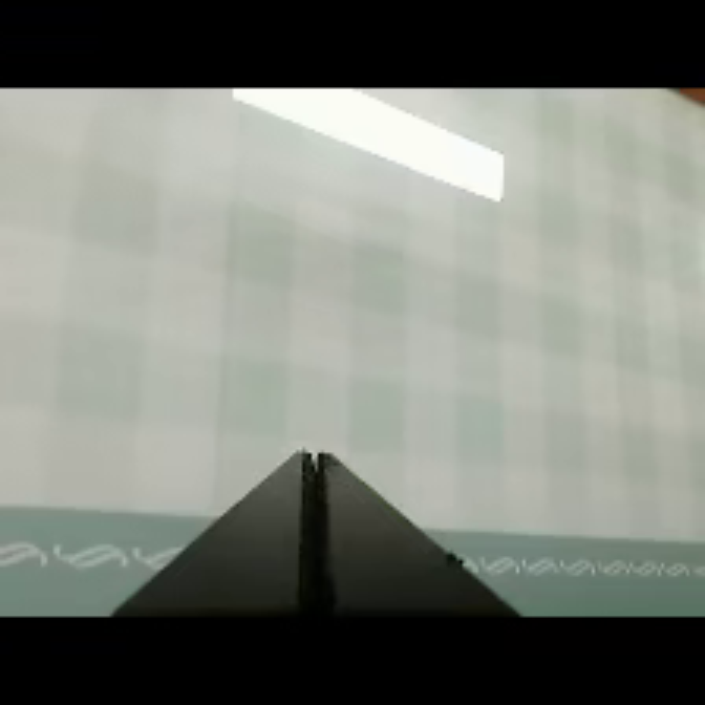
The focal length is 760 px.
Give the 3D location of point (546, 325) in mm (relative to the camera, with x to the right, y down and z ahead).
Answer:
(146, -26, 507)

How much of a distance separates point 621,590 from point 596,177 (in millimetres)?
298

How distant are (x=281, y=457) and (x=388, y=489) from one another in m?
0.068

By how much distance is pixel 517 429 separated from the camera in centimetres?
47.5

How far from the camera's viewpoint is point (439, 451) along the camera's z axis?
0.437 meters

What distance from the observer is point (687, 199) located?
63.0 centimetres

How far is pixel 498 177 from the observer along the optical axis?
0.508 m

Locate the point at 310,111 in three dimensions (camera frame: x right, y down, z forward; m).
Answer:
(-0.010, -0.144, 0.430)

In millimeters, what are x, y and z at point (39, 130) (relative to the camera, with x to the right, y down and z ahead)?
(-131, -107, 343)

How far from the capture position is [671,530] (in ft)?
1.763

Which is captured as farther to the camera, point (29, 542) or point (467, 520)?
point (467, 520)

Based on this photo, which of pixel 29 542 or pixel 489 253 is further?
pixel 489 253

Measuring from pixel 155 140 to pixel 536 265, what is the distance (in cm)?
26.9

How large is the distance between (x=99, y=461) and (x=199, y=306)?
0.090 meters

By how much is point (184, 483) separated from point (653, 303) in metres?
0.400

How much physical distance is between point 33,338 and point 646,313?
44.2 centimetres

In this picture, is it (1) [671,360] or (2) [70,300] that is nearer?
(2) [70,300]

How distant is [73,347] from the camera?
0.336 m

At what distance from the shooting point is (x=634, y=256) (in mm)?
576

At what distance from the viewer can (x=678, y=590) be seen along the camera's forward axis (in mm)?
528

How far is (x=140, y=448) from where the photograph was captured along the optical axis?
34.4 centimetres
